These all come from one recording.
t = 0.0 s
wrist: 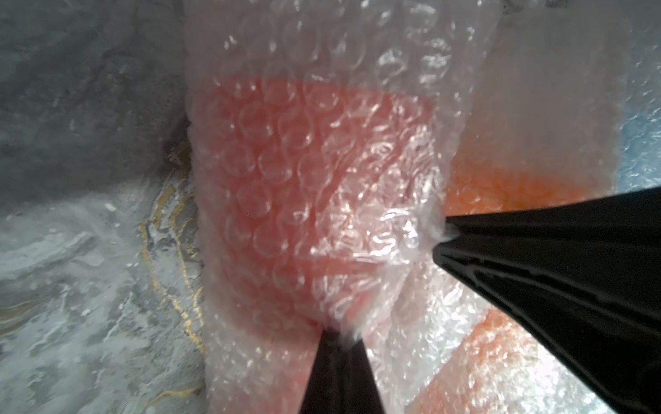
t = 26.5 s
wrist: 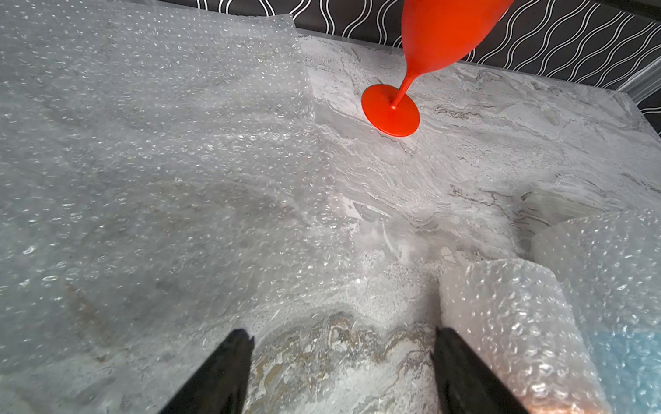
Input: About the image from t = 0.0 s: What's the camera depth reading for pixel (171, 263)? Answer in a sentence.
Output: The image puts pixel (171, 263) at a depth of 14 centimeters.
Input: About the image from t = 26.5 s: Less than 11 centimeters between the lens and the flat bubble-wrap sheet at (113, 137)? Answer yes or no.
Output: no
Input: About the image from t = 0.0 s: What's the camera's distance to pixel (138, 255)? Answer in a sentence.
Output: The distance from the camera to pixel (138, 255) is 14 centimeters.
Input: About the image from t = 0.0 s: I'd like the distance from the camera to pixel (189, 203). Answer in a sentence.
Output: Along the camera's viewing axis, pixel (189, 203) is 14 centimeters out.
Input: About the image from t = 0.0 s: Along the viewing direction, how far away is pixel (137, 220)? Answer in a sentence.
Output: The distance between the camera and pixel (137, 220) comes out to 13 centimeters.
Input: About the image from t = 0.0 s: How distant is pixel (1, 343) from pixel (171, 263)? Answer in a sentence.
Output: As the crow flies, pixel (171, 263) to pixel (1, 343) is 6 centimeters.
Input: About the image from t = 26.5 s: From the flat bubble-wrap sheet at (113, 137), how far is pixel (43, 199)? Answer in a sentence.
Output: The distance of the flat bubble-wrap sheet at (113, 137) from pixel (43, 199) is about 6 centimeters.
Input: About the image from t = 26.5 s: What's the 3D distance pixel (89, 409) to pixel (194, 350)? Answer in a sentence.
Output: The real-world distance between pixel (89, 409) and pixel (194, 350) is approximately 5 centimeters.
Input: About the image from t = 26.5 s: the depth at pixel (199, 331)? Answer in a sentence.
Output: The camera sees pixel (199, 331) at a depth of 20 centimeters.
